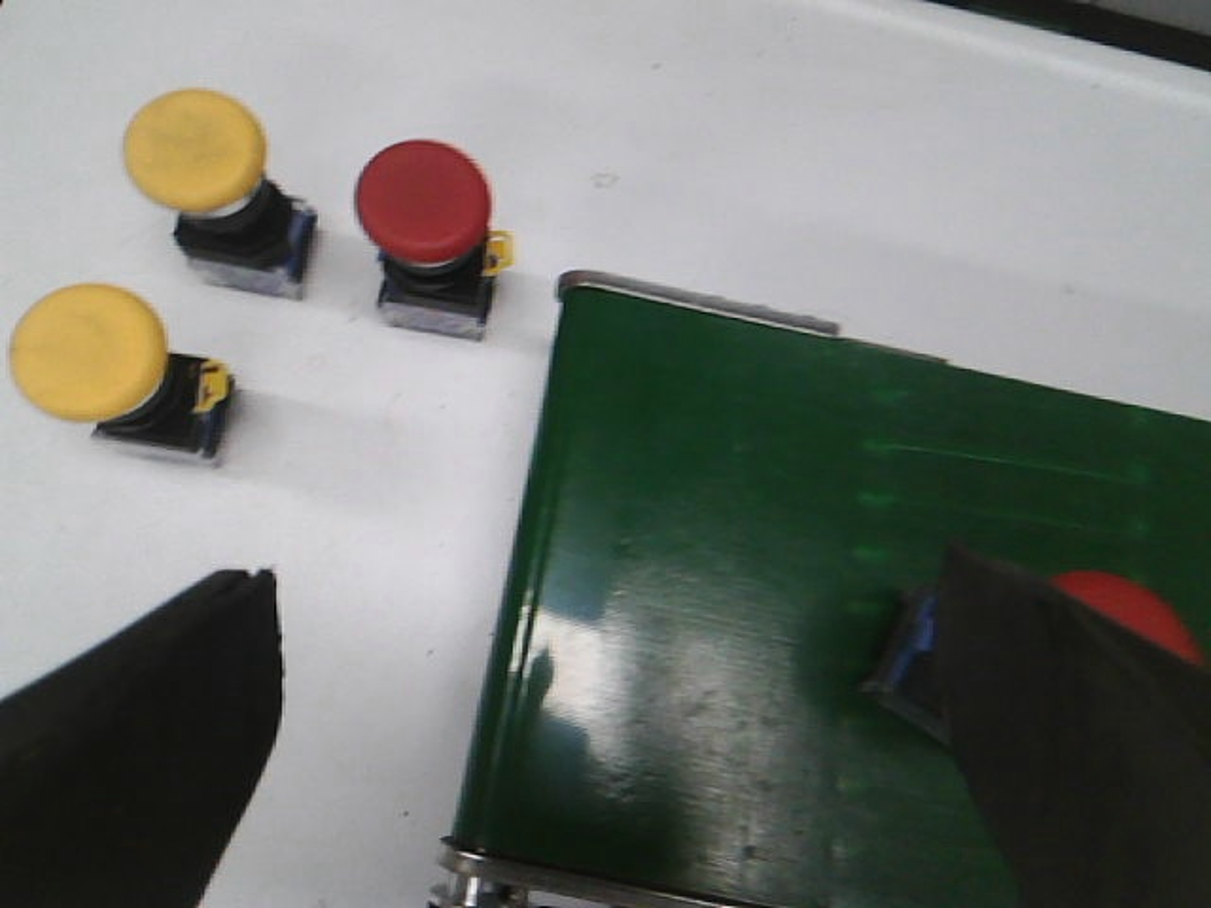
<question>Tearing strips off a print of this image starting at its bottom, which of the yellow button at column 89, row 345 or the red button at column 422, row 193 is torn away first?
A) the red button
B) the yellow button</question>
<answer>B</answer>
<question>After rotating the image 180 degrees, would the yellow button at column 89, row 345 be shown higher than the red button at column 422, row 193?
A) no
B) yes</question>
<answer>B</answer>
